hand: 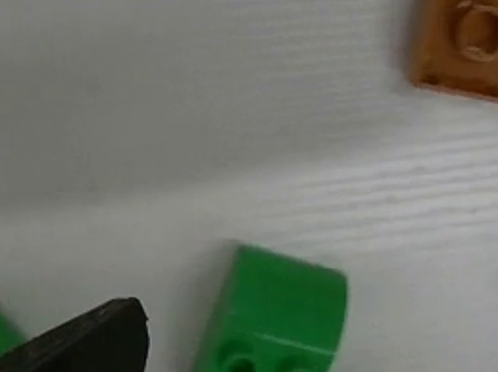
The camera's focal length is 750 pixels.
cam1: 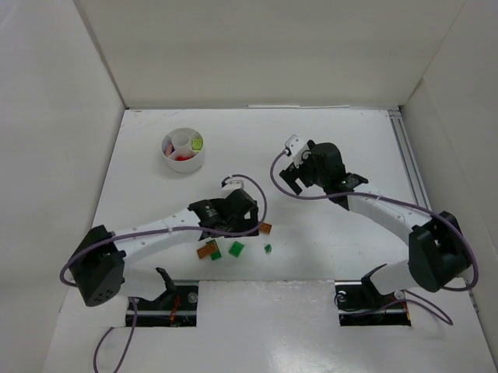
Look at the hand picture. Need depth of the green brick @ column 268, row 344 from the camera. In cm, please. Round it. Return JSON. {"estimate_cm": 19}
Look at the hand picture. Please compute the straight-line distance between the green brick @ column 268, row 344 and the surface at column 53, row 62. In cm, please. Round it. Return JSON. {"estimate_cm": 9}
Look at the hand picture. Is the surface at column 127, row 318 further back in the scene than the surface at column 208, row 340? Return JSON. {"estimate": false}
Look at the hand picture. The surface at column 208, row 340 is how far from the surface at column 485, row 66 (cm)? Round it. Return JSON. {"estimate_cm": 10}
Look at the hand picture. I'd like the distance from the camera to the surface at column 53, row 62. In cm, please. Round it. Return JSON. {"estimate_cm": 19}
